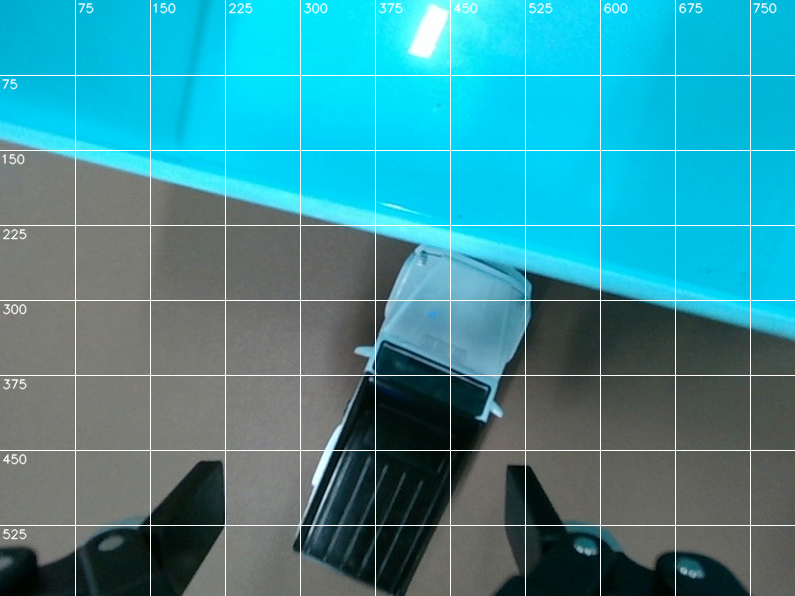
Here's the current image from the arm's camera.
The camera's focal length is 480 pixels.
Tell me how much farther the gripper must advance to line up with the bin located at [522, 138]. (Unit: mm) Approximately 42mm.
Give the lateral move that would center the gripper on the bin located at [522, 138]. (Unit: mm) 60mm to the right.
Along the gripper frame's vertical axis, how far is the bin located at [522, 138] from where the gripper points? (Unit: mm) 120mm up.
